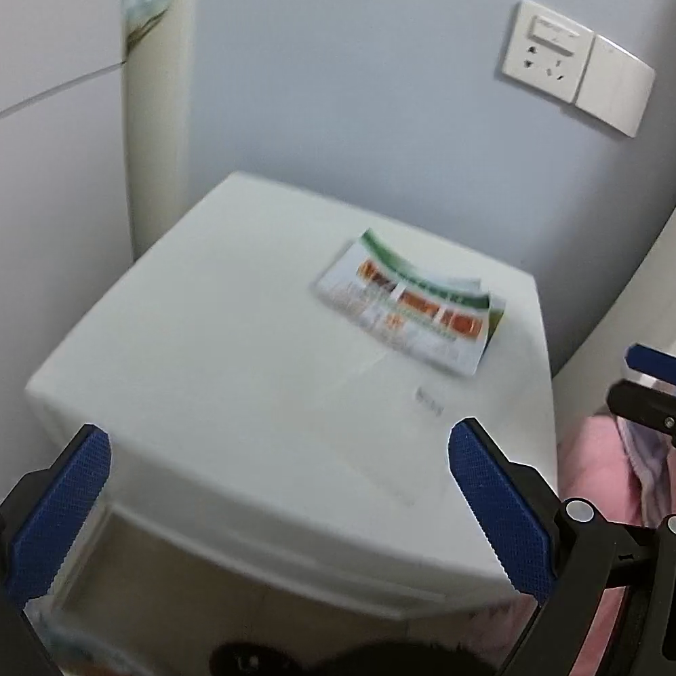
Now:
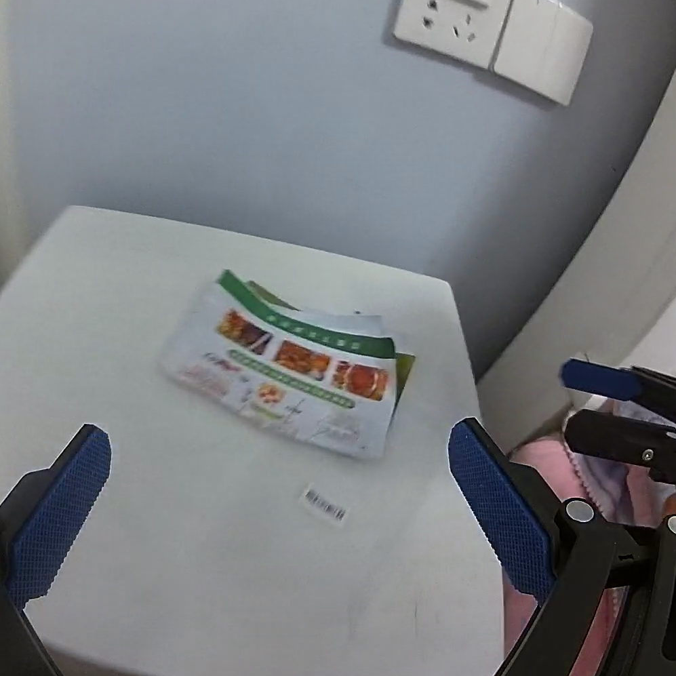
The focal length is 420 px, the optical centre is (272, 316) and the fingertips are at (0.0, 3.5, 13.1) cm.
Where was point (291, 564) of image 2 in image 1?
[403, 434]
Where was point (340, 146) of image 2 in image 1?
[457, 154]
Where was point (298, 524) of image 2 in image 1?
[408, 410]
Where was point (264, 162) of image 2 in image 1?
[397, 159]
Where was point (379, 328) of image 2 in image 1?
[478, 289]
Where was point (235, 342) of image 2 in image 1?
[370, 283]
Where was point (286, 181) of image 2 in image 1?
[413, 176]
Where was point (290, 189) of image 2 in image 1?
[415, 183]
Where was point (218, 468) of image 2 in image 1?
[355, 361]
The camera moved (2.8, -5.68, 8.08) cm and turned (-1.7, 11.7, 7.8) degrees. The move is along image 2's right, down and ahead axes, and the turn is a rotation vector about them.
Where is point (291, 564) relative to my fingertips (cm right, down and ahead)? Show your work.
Match in image 1: (403, 434)
Lens distortion: too large to triangulate
Estimated depth ~ 16.3 cm
Right of the camera ~ 0.9 cm
Down from the camera ~ 11.0 cm
From the fingertips = (right, down, depth) - fingertips = (0.9, 11.0, 16.3) - (0.0, 3.5, 13.1) = (0.9, 7.5, 3.2) cm
Is that point where the fingertips would close? no
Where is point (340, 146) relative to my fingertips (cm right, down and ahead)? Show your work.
Match in image 1: (457, 154)
Lens distortion: too large to triangulate
Estimated depth ~ 32.7 cm
Right of the camera ~ 5.6 cm
Down from the camera ~ -14.1 cm
From the fingertips = (right, down, depth) - fingertips = (5.6, -14.1, 32.7) - (0.0, 3.5, 13.1) = (5.6, -17.6, 19.6) cm
Is that point where the fingertips would close? no
